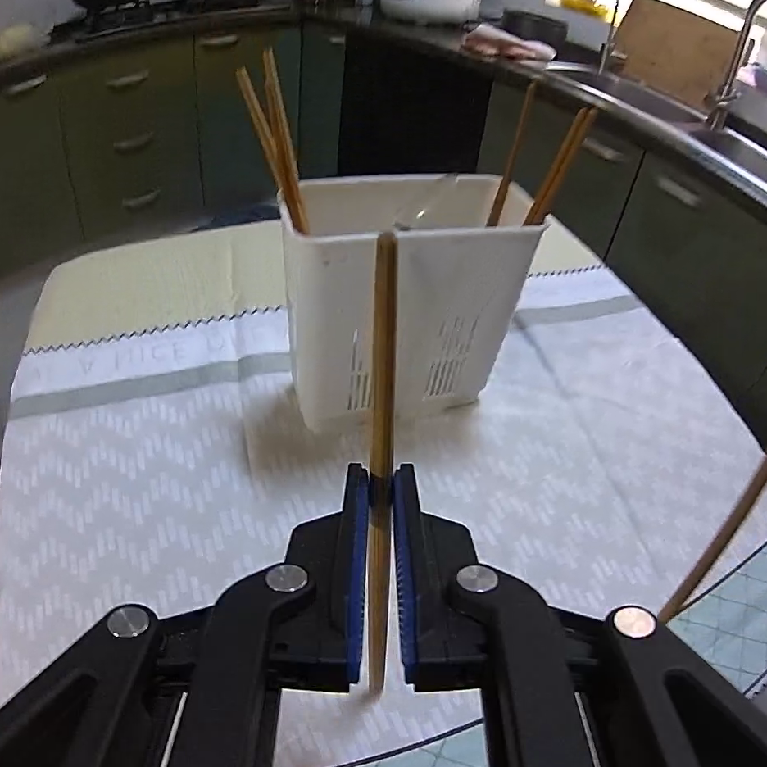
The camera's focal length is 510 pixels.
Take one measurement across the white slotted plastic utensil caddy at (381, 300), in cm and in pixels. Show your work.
Real size ≈ 13.6 cm
Edge pixels: (288, 307), (521, 290)
Size in the image = √((521 - 288)² + (307 - 290)²) = 234 px
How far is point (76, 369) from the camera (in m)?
0.361
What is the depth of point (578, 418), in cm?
37.5
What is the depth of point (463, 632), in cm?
7.1
